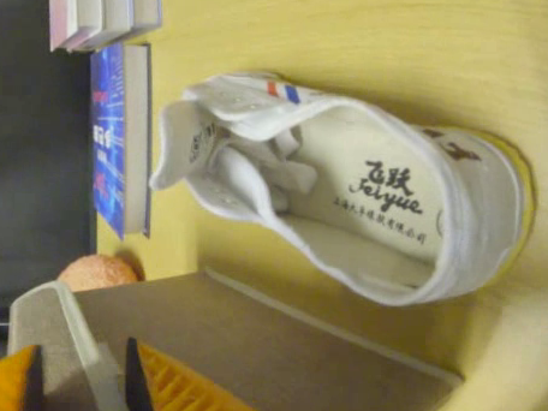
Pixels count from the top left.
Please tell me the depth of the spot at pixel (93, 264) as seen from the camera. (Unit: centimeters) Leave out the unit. 50.2
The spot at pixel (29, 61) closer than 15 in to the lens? no
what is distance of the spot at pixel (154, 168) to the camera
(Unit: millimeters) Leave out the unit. 474
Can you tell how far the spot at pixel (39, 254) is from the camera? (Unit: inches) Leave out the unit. 31.5
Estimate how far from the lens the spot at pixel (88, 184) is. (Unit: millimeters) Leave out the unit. 816
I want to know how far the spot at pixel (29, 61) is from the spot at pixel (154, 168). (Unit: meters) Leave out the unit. 0.474
